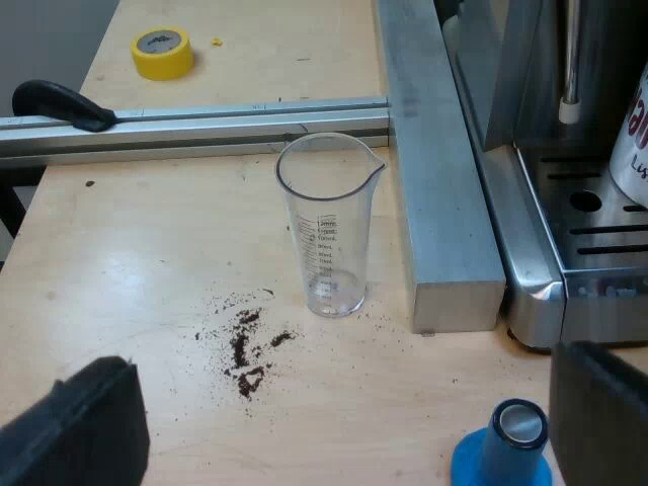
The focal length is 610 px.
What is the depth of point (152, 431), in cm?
35.2
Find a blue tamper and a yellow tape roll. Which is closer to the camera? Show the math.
Blue tamper: pixel (500, 455), depth ≈ 27.5 cm
Yellow tape roll: pixel (163, 56), depth ≈ 56.3 cm
Compare the depths: 27.5 < 56.3
Closer to the camera: blue tamper
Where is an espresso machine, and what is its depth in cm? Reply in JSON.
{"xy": [548, 70], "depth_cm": 37.5}
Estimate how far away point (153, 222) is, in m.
0.461
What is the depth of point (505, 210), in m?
0.381
